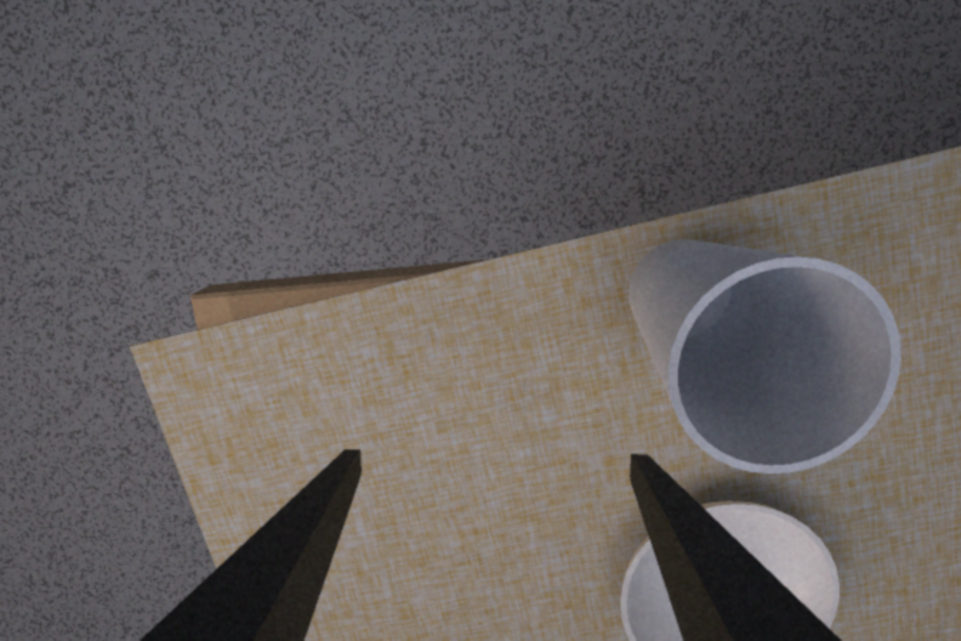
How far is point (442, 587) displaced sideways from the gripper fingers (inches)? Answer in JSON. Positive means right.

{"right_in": -1.1}

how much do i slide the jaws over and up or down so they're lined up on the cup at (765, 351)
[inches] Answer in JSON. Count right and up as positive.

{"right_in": 4.4, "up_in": 0.2}

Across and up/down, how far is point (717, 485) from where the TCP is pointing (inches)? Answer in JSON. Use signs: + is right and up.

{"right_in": 4.6, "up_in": -3.4}

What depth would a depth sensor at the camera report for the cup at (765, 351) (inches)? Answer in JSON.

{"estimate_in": 10.4}

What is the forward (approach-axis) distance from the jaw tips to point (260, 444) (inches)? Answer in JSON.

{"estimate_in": 5.3}

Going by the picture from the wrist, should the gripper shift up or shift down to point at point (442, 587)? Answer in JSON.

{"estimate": "down"}

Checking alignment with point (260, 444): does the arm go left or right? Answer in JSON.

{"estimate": "left"}

